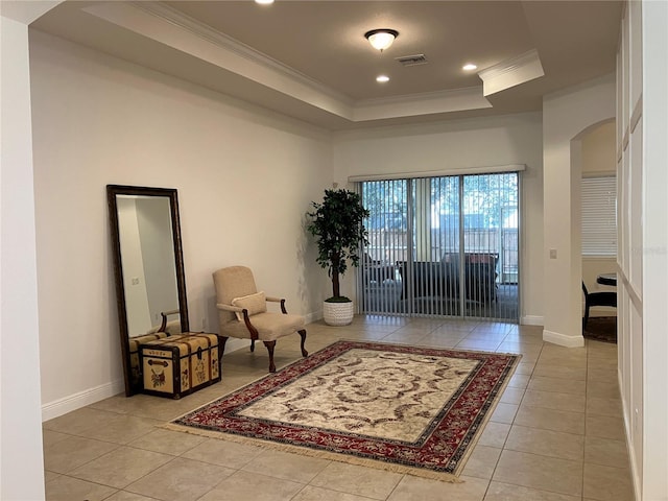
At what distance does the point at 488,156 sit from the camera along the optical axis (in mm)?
7555

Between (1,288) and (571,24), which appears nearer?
(1,288)

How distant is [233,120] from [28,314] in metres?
4.18

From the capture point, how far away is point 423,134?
7.98m

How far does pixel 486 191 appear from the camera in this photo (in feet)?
25.2

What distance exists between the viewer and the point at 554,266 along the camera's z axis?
6133 millimetres

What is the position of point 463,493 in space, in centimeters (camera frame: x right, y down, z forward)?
(70, 130, 284)

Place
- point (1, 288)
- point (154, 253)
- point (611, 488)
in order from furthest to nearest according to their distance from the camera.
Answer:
point (154, 253) → point (611, 488) → point (1, 288)

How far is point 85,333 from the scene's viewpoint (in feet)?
14.3

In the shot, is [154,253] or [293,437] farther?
[154,253]

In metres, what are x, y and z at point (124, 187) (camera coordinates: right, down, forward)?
(-1.84, -0.56, 4.68)

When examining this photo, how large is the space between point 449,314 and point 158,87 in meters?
5.16

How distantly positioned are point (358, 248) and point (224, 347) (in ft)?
10.7

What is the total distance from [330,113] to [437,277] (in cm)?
291

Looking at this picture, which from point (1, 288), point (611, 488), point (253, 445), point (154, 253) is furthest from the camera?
point (154, 253)

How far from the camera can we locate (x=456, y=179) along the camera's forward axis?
7.85 m

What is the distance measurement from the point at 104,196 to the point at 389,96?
4.27 meters

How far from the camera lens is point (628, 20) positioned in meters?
3.06

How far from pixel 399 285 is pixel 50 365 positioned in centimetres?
531

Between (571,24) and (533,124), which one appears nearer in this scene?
(571,24)

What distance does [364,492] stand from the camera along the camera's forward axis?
287cm

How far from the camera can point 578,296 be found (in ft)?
19.6

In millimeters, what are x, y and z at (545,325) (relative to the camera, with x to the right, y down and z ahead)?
(2514, 888, 6320)
